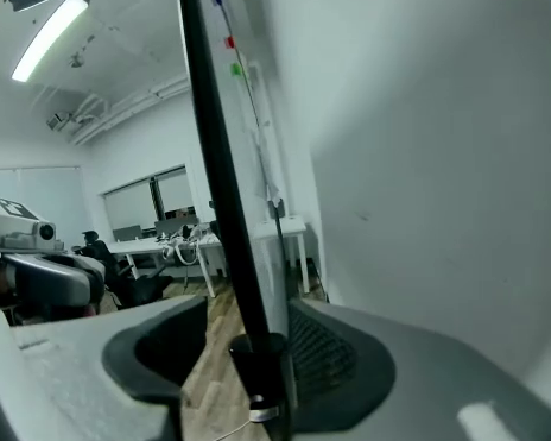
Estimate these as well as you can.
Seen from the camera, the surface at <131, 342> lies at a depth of 0.05 m.
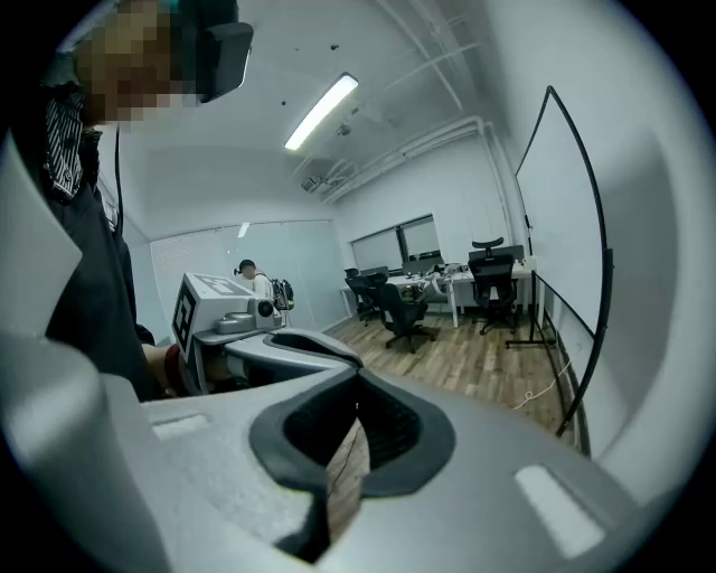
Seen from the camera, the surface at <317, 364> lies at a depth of 0.10 m.
